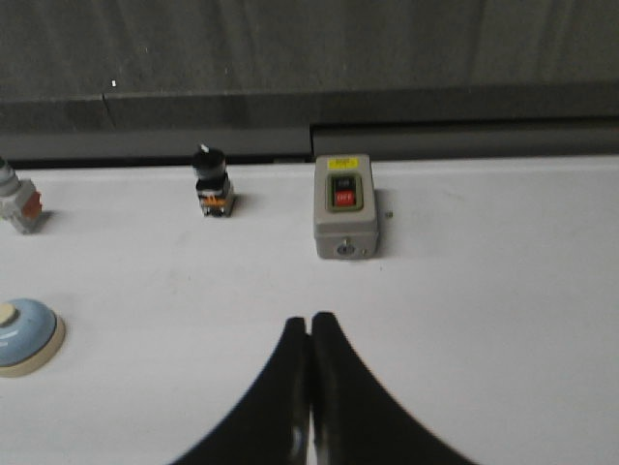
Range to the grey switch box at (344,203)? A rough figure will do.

roughly 43 centimetres

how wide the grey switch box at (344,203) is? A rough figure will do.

roughly 6 centimetres

